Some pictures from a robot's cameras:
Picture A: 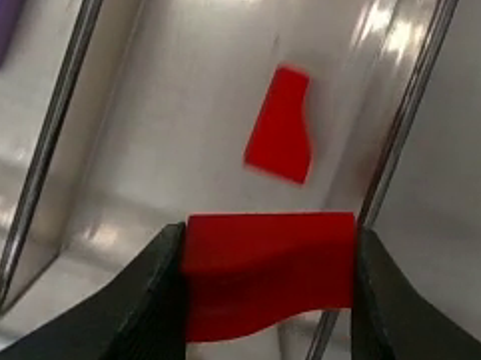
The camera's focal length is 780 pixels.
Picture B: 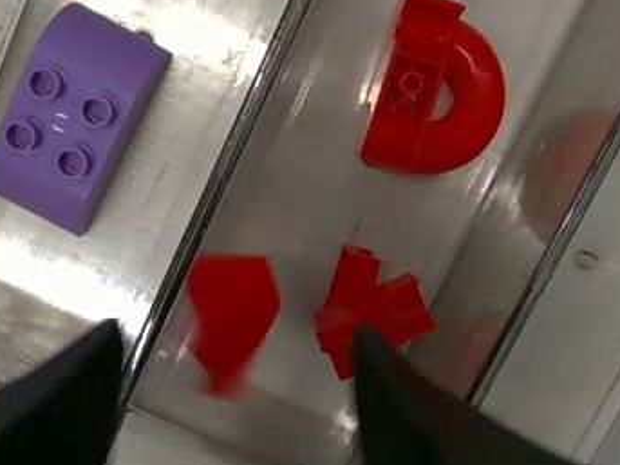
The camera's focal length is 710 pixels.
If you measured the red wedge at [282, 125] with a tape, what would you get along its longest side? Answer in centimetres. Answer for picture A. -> 3.1 cm
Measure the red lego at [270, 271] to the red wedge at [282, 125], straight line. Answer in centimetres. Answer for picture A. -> 9.6 cm
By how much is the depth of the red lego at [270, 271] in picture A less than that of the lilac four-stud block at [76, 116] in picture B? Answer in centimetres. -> 5.9 cm
